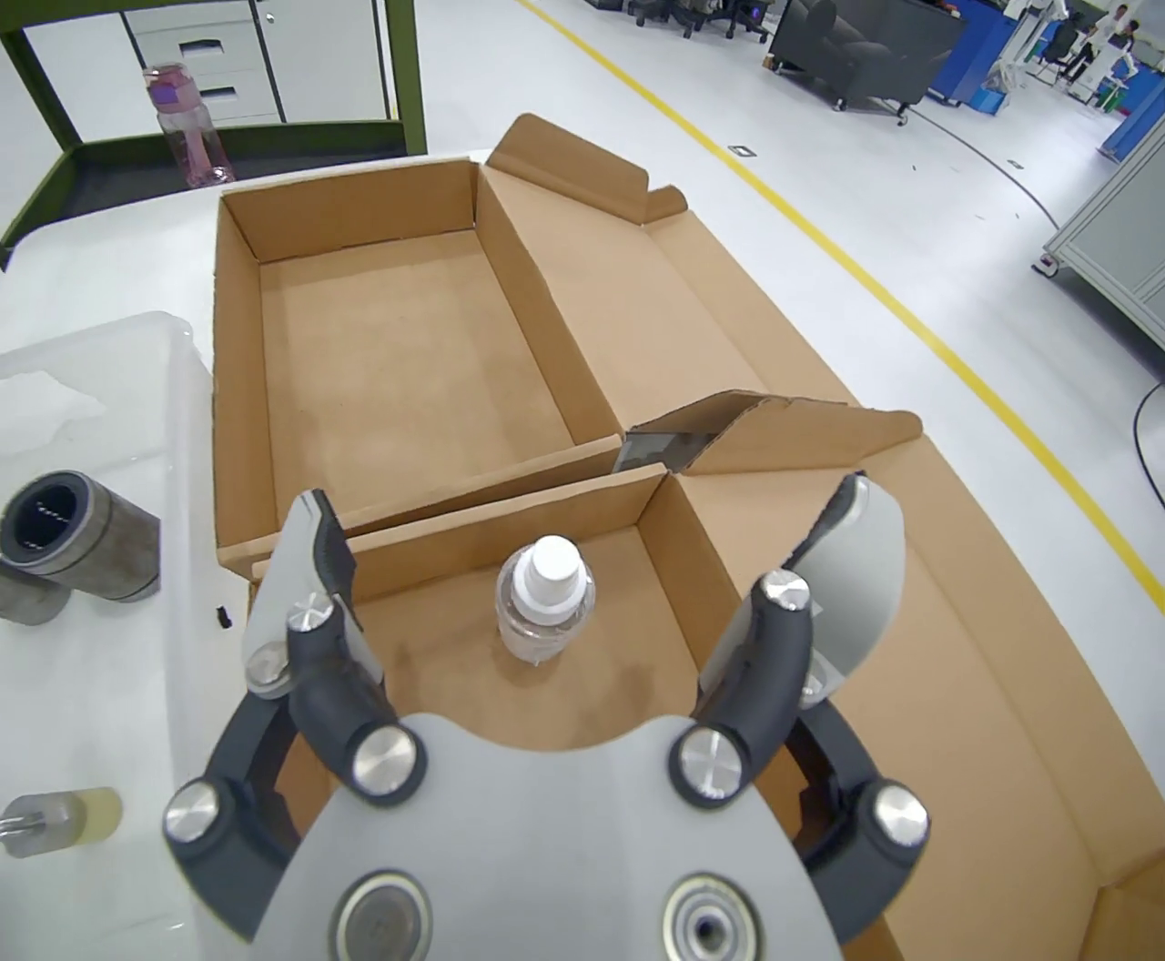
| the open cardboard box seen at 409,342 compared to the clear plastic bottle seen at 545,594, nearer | The clear plastic bottle |
